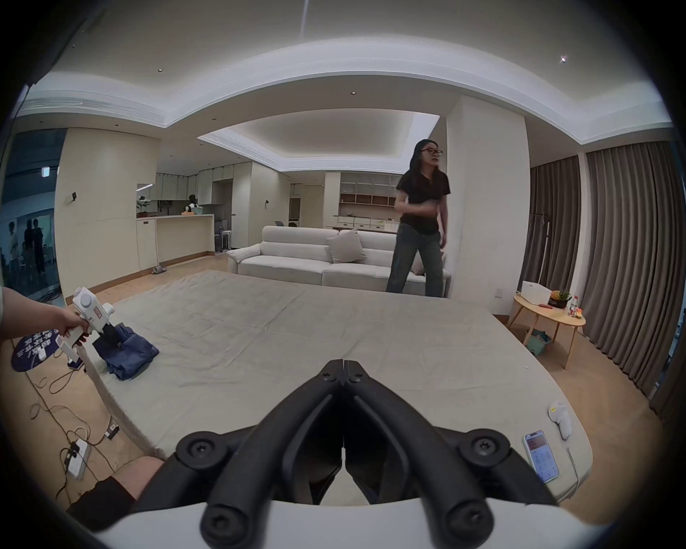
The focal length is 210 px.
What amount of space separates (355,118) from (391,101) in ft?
3.88

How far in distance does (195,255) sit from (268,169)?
10.433 feet

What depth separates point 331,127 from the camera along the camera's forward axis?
314.5cm

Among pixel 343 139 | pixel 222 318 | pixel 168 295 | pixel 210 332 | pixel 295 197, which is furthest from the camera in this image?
pixel 295 197

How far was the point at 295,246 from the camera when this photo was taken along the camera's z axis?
2.77 meters

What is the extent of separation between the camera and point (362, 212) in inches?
232.04

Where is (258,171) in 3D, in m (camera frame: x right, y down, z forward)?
(-2.261, -2.773, 4.824)

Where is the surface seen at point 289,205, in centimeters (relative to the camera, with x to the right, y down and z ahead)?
(-192.8, -249.9, 703.7)

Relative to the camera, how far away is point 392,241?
255.1cm

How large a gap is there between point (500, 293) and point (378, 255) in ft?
4.93

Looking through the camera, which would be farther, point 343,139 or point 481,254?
point 343,139

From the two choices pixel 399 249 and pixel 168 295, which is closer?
pixel 168 295

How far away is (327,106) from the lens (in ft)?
6.61

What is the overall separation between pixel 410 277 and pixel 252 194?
460.3cm

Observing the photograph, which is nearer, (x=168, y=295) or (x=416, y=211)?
(x=168, y=295)

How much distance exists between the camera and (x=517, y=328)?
167.1 centimetres

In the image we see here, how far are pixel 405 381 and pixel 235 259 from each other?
8.105ft

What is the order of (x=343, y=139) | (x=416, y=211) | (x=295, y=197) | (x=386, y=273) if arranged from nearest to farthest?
(x=416, y=211)
(x=386, y=273)
(x=343, y=139)
(x=295, y=197)

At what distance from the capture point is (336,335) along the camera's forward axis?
2.342ft

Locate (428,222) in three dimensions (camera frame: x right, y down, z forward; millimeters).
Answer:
(714, -434, 1592)

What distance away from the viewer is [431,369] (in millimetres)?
546

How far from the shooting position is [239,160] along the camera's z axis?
4.22 metres

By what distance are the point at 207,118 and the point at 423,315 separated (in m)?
3.44
